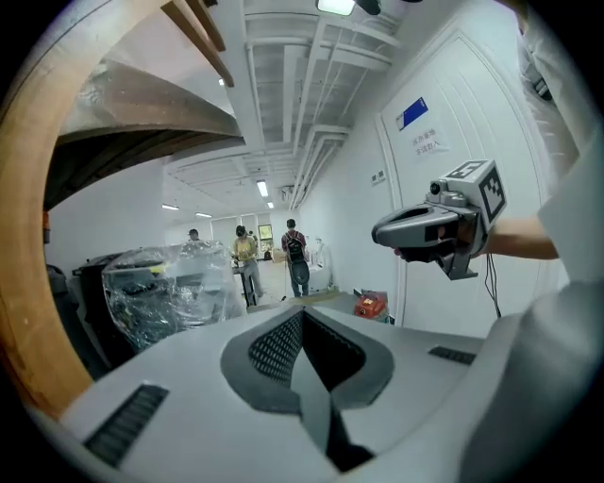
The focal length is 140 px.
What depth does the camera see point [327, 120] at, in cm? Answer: 156.5 cm.
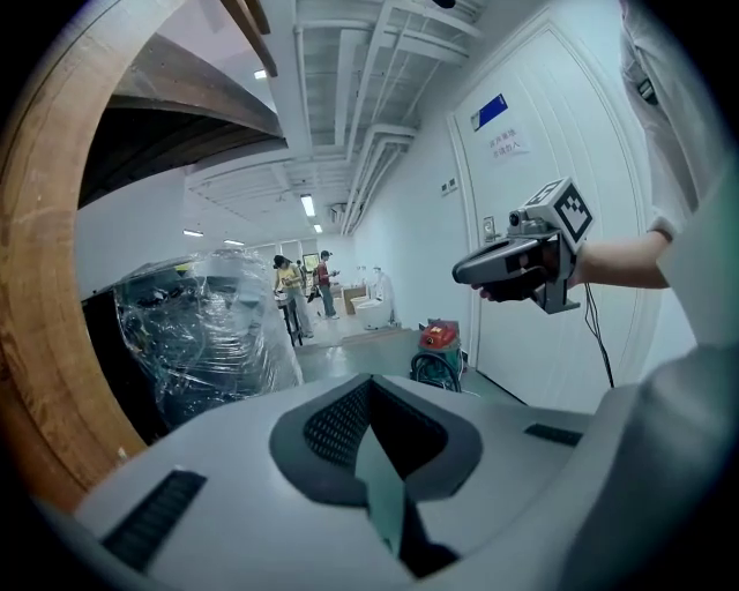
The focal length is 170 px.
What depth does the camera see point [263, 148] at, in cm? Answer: 150.3 cm.
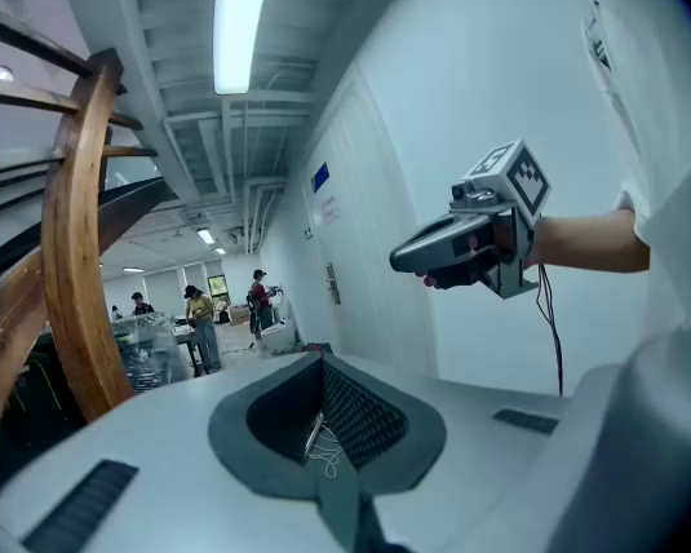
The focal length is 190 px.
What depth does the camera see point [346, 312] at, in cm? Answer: 156.9 cm.
